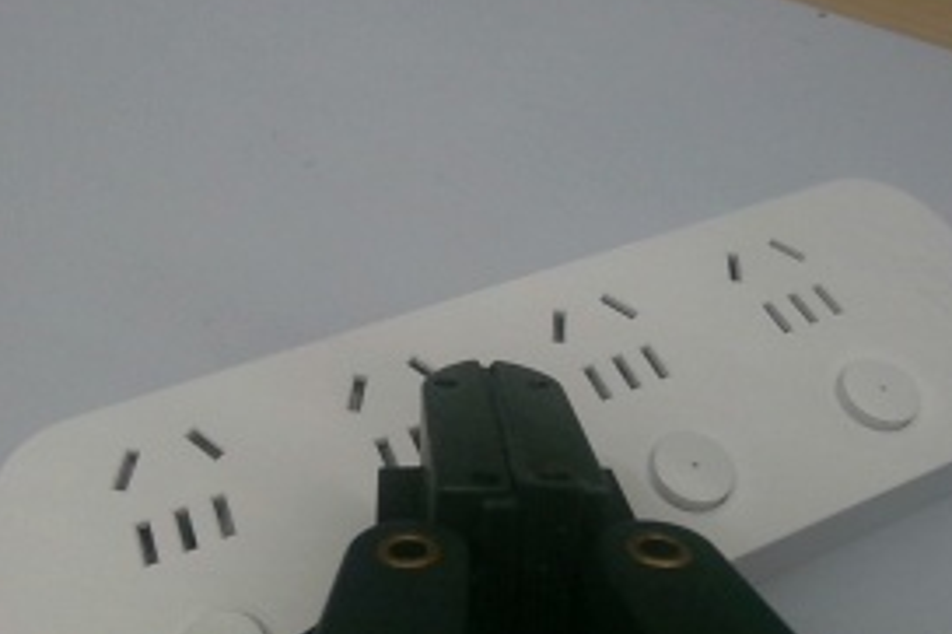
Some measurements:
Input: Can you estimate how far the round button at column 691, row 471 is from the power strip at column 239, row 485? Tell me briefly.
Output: Around 7.7 cm, point to point.
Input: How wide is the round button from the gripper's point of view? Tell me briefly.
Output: Best guess: 1.4 cm.
